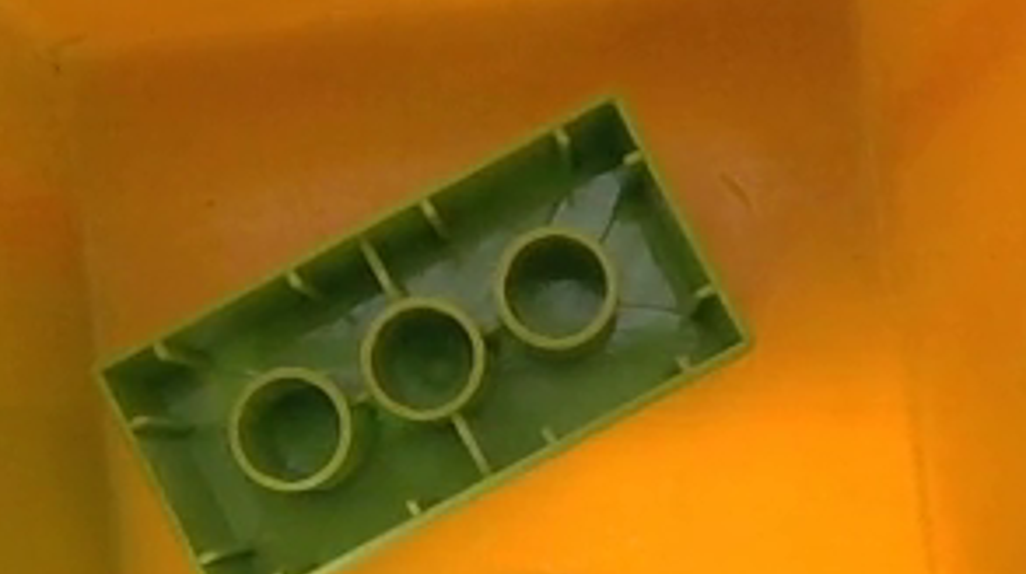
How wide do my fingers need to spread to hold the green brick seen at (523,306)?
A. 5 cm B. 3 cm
B. 3 cm
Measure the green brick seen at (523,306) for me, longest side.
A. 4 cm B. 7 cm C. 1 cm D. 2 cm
B. 7 cm
